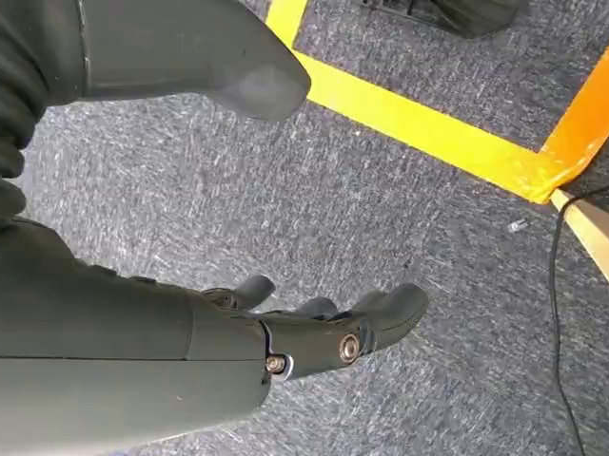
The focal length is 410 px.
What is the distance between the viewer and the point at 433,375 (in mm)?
724

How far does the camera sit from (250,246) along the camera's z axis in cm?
83.7

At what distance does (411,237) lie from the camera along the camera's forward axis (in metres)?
0.69

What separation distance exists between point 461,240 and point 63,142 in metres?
0.94

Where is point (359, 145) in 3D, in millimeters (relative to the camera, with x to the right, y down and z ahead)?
(93, -139, 695)

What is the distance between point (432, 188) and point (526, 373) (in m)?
0.34

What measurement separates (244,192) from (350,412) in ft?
1.61

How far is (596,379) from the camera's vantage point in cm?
60.8

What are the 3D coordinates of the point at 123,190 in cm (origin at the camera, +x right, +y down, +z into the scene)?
(-41.9, -8.7, 96.1)

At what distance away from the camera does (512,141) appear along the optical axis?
1.941 ft

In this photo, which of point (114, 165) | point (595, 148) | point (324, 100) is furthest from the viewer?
point (114, 165)

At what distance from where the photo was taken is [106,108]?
0.93m

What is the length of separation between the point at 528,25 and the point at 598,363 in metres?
0.50

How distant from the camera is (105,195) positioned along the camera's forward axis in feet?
3.25

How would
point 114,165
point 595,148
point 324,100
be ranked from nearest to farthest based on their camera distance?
point 595,148 < point 324,100 < point 114,165

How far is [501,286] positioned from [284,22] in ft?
1.87

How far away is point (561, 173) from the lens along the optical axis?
1.874ft

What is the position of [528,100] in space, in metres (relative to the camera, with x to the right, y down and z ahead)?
(0.317, -0.181, 0.571)

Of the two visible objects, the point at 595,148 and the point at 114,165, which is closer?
the point at 595,148

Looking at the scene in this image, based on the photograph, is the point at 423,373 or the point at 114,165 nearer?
the point at 423,373

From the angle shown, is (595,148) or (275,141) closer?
(595,148)

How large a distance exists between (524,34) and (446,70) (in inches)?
4.32

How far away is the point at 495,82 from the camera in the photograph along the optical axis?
0.58 metres
